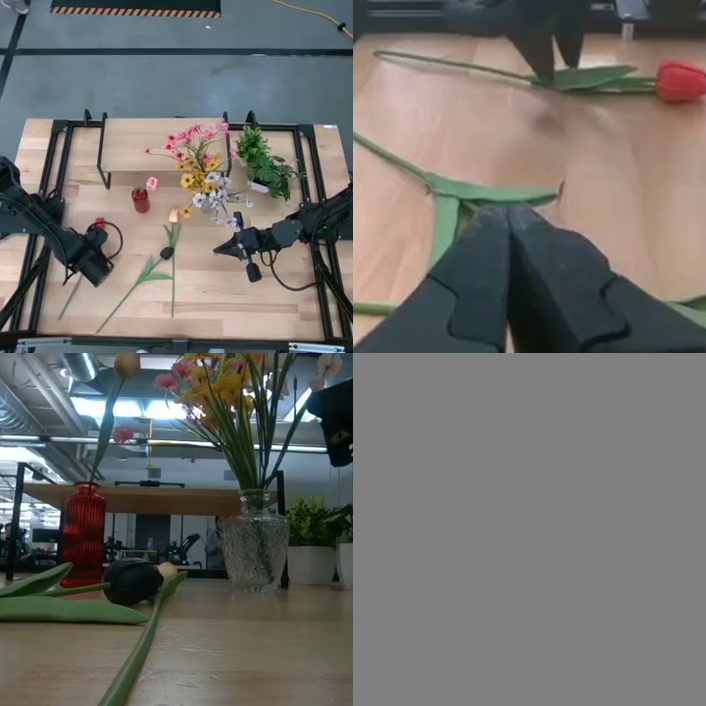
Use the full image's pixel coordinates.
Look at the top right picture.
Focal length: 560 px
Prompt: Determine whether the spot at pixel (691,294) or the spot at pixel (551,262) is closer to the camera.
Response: the spot at pixel (551,262)

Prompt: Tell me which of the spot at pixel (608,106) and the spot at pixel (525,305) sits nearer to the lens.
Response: the spot at pixel (525,305)

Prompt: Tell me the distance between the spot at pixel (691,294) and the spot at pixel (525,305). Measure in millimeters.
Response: 236 mm

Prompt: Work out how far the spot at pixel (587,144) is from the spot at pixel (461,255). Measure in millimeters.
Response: 349 mm

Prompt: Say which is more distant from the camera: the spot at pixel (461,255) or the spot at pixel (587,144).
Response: the spot at pixel (587,144)

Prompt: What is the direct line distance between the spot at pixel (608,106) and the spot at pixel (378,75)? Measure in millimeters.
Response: 219 mm

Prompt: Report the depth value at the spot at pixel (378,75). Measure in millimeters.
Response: 521 mm

